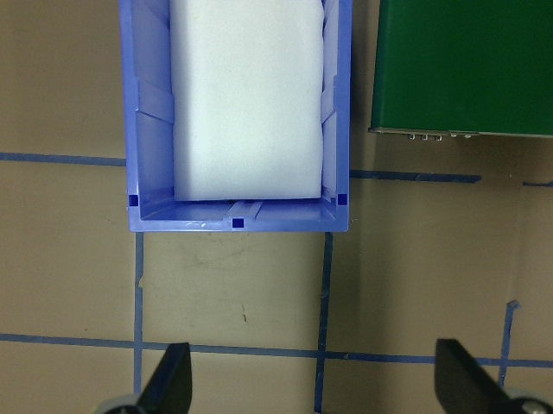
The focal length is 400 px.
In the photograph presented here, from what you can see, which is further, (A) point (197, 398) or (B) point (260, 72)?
(A) point (197, 398)

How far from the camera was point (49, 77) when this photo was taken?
0.487 m

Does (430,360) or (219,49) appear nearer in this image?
(219,49)

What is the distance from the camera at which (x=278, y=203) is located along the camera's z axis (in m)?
0.468

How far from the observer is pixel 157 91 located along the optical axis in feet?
1.311

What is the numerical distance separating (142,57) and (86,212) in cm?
22.8

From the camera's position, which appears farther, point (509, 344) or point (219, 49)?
point (509, 344)

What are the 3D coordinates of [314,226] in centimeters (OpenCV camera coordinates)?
(3.1, 1.7, 35.7)

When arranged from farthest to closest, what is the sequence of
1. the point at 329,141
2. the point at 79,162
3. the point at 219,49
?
the point at 79,162, the point at 219,49, the point at 329,141

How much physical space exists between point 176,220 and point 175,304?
0.627 ft

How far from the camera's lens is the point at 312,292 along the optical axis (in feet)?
1.668

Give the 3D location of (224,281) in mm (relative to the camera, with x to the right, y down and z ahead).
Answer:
(-71, 95, 509)

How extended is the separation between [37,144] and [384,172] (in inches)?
16.93

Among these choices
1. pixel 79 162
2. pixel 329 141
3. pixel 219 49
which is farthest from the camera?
pixel 79 162

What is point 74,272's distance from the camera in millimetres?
510

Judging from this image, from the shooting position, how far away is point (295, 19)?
44.4 centimetres

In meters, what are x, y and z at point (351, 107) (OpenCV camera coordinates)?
(0.086, -0.121, 0.484)

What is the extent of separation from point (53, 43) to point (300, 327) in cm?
46.5

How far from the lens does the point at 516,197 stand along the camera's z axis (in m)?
0.492

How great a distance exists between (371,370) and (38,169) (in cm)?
49.3

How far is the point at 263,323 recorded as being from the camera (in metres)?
0.513

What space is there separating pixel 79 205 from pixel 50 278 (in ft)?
0.337

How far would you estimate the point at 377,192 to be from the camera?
0.494m
